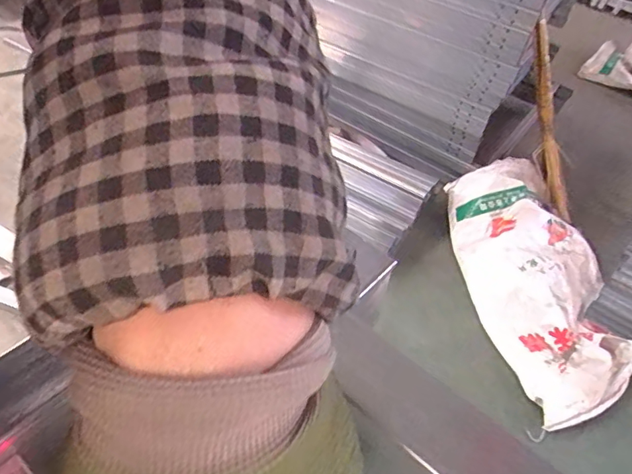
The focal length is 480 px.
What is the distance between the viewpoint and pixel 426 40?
1.370m

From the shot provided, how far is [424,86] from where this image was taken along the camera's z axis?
148.0 cm

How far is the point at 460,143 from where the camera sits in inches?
61.62

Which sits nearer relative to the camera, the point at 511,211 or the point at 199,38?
the point at 199,38

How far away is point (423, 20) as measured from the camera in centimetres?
135.1

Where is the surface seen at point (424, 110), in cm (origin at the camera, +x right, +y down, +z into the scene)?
(34.0, -39.8, 152.6)

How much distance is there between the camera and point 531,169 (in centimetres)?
150.1

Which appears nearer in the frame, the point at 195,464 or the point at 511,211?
the point at 195,464

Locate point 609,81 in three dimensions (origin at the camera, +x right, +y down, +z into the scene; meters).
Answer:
(1.364, -0.723, 2.270)

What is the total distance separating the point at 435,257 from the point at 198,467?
1.416 m

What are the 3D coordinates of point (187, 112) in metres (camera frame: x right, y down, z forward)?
(-0.029, -0.028, 0.109)

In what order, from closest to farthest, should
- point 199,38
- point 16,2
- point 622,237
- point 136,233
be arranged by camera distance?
point 136,233, point 199,38, point 622,237, point 16,2

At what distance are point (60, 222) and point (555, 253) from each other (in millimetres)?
1514

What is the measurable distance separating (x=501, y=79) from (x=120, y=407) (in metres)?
1.410

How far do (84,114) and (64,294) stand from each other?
0.141ft

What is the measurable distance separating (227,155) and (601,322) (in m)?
1.584

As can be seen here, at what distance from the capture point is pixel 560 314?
1.282 m

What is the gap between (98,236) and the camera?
10.1 cm

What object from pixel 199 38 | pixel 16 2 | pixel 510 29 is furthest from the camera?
pixel 16 2

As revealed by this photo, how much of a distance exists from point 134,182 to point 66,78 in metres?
0.037

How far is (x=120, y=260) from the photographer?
9.9 cm

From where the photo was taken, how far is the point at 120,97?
0.113 m

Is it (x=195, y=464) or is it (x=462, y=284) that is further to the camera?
(x=462, y=284)
